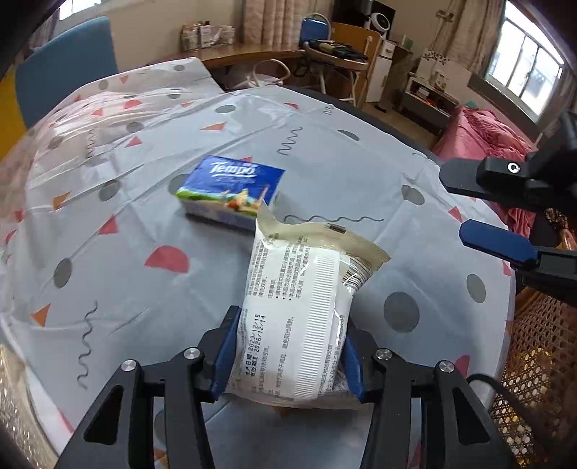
The estimated depth of the surface at 207,107 from the camera is 278 mm.
From the viewpoint of this photo, the surface at 123,257 is 144 mm away.
The camera's distance to the surface at 253,75 is greater than its distance to the surface at 216,411 by 529 mm.
Out of the surface at 389,241 and the surface at 301,265, closest to the camera is the surface at 301,265.
Measured from the camera, the surface at 246,158 is 214 mm away.
